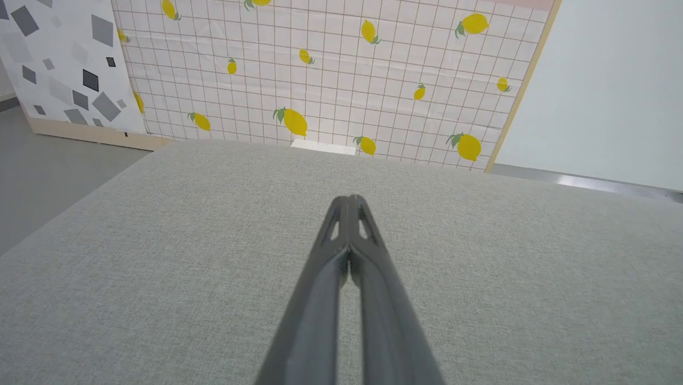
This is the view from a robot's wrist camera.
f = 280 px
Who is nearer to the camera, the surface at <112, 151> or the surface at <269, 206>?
The surface at <269, 206>, I think.
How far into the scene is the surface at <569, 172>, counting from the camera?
Somewhere near 110.9 cm.
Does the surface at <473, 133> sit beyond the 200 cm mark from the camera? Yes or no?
no
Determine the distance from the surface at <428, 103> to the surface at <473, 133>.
I'd say 18.3 cm.
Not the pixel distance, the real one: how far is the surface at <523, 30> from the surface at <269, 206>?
They're about 84.2 cm apart.
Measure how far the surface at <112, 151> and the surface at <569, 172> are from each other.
Roughly 187.1 cm in a straight line.
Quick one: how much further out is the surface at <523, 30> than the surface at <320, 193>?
Roughly 39.2 cm farther from the camera.
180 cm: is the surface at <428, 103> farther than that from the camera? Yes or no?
no
